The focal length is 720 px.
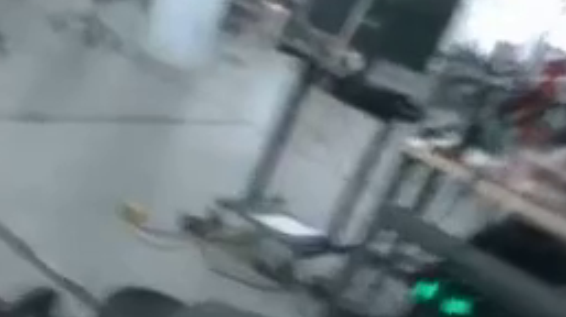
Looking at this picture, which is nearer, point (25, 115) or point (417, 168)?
point (417, 168)

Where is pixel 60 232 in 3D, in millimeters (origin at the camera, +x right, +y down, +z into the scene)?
(-915, 301, 2857)

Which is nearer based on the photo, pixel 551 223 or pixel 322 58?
pixel 551 223

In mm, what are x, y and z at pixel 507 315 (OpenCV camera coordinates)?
(882, 627, 2894)

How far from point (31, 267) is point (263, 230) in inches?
51.19

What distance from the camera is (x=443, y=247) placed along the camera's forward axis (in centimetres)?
300.8

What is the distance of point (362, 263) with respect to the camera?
330.9 centimetres

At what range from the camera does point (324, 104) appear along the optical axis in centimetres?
378.1

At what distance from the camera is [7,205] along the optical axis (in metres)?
2.853

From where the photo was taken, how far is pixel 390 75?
11.282 ft

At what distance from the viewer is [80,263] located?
2701mm

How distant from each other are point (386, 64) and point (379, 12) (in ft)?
0.789

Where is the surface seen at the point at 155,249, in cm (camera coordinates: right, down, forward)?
(-56.3, 40.0, 308.5)

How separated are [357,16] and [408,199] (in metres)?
0.884

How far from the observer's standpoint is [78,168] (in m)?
3.553

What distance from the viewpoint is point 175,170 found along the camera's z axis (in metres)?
3.943

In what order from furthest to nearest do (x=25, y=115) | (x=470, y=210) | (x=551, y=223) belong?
1. (x=25, y=115)
2. (x=470, y=210)
3. (x=551, y=223)

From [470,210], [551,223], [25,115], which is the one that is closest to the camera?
[551,223]

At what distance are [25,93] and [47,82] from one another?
22.6cm

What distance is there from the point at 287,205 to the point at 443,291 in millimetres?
1127

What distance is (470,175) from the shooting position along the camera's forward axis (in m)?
3.036

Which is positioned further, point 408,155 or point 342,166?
point 342,166

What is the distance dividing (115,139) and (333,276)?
62.61 inches
